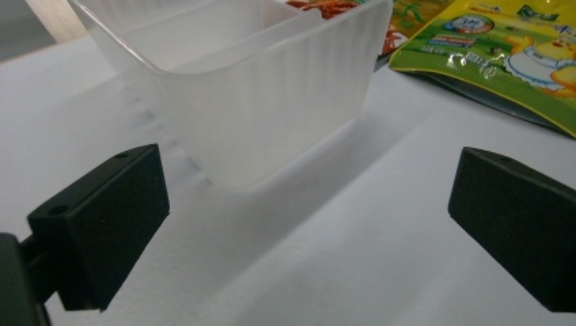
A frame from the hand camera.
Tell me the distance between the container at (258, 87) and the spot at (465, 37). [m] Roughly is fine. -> 0.22 meters
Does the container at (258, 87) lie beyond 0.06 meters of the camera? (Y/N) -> Y
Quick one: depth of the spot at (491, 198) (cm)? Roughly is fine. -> 8 centimeters
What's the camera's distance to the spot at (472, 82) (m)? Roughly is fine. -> 0.22 meters
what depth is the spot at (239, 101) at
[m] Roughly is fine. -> 0.13 meters
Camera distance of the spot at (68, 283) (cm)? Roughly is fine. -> 6 centimeters
